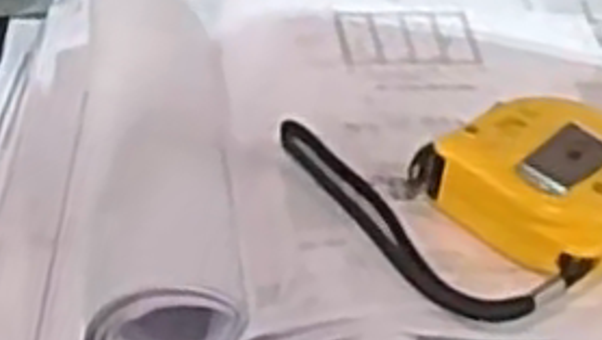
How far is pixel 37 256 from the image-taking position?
512 millimetres

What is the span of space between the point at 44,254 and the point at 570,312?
0.618 ft

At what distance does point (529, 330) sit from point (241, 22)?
0.193 meters

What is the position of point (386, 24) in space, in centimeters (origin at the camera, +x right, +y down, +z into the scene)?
(3.5, -5.9, 58.1)

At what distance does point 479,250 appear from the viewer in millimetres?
476

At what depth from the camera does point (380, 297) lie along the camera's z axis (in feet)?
1.522

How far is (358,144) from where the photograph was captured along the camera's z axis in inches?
20.36

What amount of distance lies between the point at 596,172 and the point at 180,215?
0.140 m

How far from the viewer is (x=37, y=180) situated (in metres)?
0.545

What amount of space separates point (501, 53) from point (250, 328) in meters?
0.182

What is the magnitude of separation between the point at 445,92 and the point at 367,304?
0.122m

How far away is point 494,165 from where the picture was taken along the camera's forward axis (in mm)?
477

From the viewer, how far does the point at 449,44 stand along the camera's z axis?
1.882 ft

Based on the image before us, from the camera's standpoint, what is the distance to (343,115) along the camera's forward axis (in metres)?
0.535

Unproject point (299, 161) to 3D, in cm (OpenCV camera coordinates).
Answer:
(0.0, -0.3, 50.4)

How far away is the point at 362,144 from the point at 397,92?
1.58 inches

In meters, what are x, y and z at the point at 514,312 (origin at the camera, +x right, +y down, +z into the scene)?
(0.068, 0.046, 0.451)

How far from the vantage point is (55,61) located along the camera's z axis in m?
0.613
